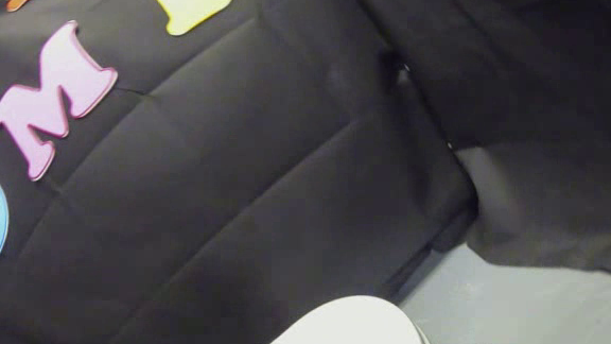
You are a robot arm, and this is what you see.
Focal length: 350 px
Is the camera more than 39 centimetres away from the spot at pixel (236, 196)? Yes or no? yes
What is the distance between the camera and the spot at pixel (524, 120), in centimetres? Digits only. 58.2
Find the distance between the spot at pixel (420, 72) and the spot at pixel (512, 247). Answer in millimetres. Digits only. 514
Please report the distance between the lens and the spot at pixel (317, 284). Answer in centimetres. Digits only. 80.4
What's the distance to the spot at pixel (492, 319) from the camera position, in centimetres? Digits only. 52.1
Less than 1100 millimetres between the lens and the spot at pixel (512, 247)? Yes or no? yes
